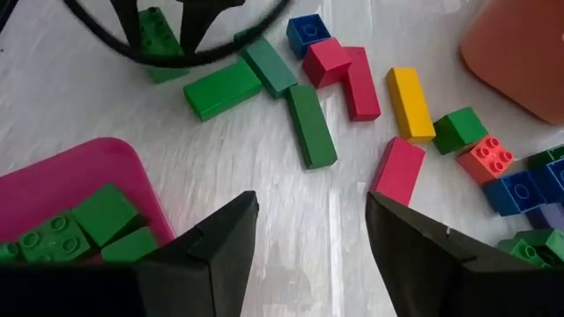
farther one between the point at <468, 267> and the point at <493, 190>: The point at <493, 190>
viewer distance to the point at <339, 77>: 10.9 inches
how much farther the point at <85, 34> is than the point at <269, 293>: 2.1 inches
